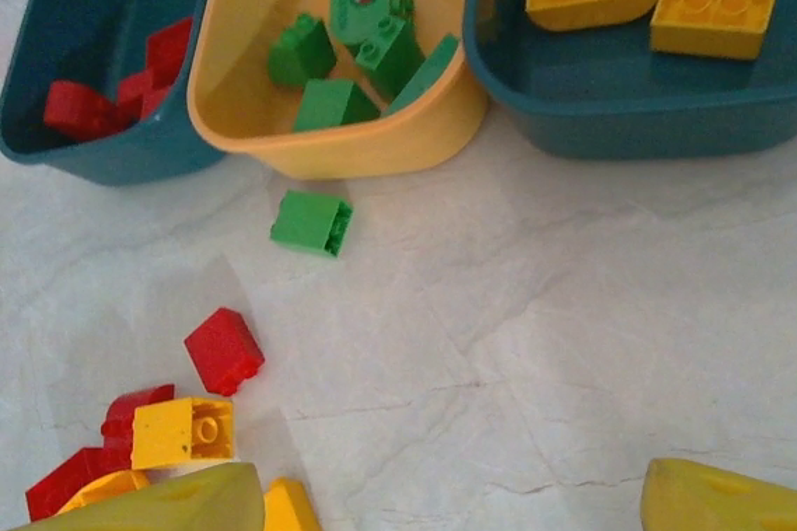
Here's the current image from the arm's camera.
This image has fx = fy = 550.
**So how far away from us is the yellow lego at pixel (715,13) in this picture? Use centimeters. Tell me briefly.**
Approximately 24.8 cm.

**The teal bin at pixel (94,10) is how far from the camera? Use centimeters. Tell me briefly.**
Approximately 42.0 cm.

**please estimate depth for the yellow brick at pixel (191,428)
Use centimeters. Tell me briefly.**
The depth is 27.7 cm.

